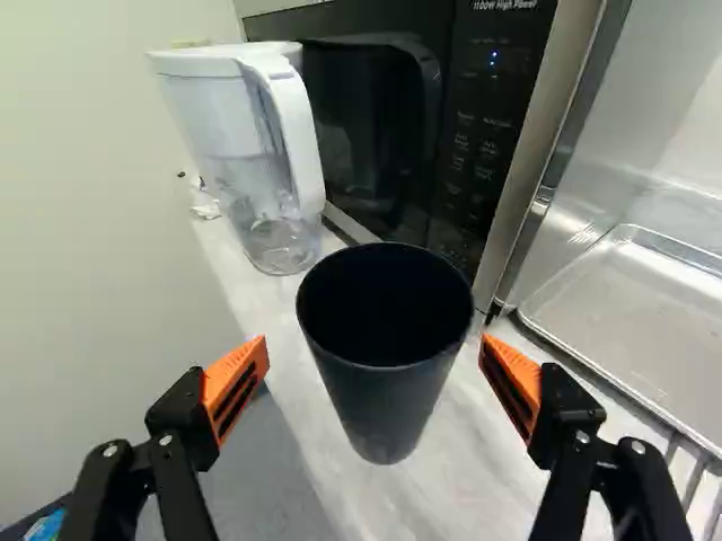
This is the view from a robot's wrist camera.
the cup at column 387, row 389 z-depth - 4.6 inches
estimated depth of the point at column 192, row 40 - 19.3 inches
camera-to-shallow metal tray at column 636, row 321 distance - 12.5 inches
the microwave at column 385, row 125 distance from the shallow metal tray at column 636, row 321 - 14.5 inches
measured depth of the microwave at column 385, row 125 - 9.9 inches
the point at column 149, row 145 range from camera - 21.6 inches
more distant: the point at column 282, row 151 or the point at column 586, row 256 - the point at column 586, row 256
